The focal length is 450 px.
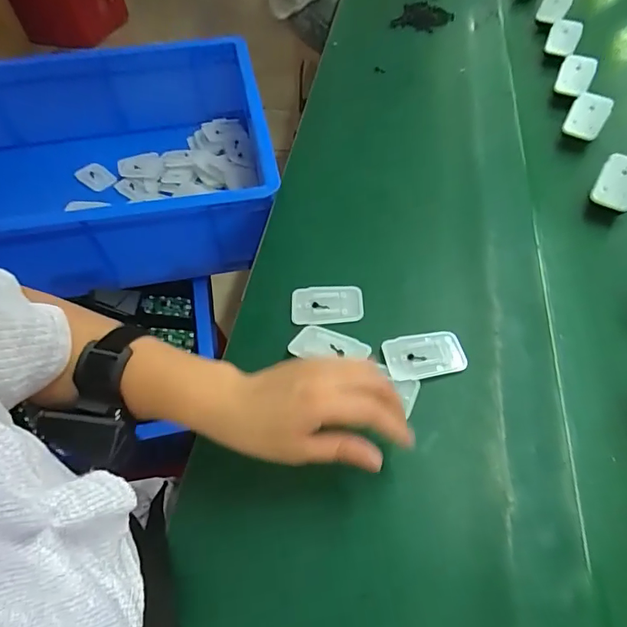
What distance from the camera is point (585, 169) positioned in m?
0.519

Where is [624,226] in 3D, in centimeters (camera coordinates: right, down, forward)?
(33.5, -9.4, 47.5)

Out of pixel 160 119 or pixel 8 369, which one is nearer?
pixel 8 369

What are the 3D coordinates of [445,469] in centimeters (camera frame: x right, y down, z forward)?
(10.2, 12.0, 34.8)

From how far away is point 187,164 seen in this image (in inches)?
28.62

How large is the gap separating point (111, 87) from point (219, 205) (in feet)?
1.292

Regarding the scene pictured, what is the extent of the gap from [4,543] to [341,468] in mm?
234

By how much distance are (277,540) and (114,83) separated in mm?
739

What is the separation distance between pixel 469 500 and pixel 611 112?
0.481m

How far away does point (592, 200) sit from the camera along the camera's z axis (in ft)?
1.546

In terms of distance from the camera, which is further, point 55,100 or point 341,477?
point 55,100

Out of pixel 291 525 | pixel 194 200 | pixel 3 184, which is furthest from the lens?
pixel 3 184

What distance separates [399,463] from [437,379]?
0.267 ft

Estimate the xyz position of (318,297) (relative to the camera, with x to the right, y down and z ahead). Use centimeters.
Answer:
(0.5, -1.6, 45.0)

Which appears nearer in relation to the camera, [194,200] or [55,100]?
[194,200]

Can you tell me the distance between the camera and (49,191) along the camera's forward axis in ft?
2.701

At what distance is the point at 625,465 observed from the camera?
1.140ft

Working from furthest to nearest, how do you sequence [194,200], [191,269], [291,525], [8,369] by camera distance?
[191,269] → [194,200] → [291,525] → [8,369]

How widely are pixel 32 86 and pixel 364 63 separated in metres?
0.517

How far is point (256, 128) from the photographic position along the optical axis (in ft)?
2.432

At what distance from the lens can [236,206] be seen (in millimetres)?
534

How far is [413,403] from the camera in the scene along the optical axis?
15.03 inches

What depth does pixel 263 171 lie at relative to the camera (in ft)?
2.363
